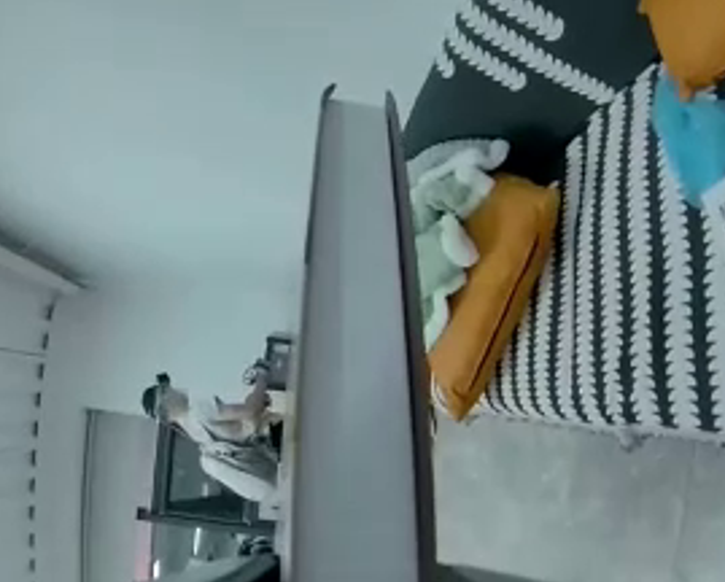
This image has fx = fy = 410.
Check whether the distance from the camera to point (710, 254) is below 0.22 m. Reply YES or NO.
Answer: NO
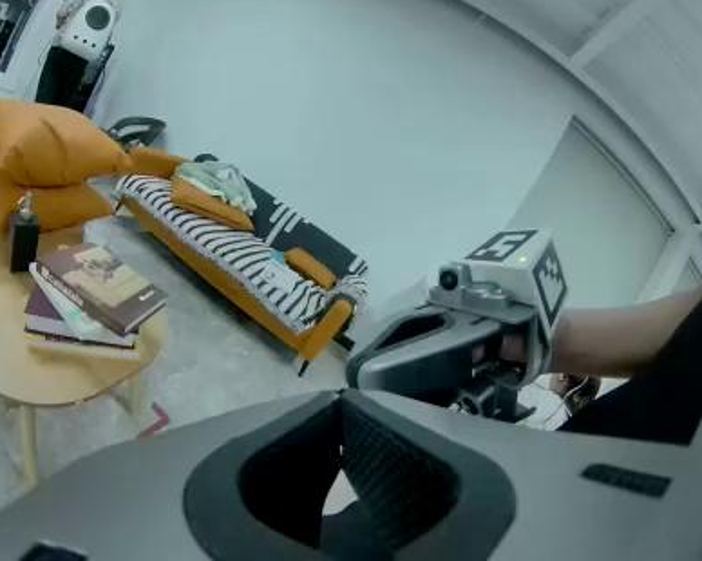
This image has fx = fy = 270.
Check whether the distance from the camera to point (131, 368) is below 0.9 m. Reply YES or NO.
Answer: YES
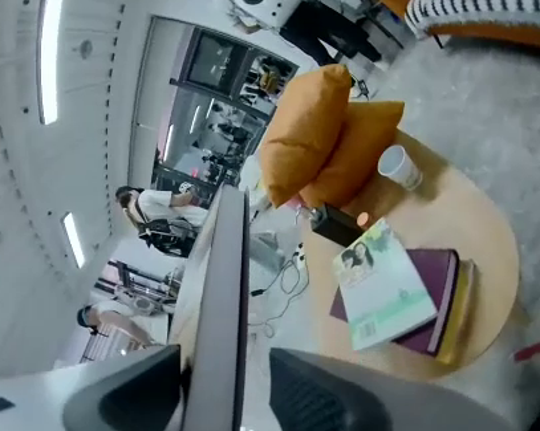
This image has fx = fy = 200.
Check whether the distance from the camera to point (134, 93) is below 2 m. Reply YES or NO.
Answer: NO
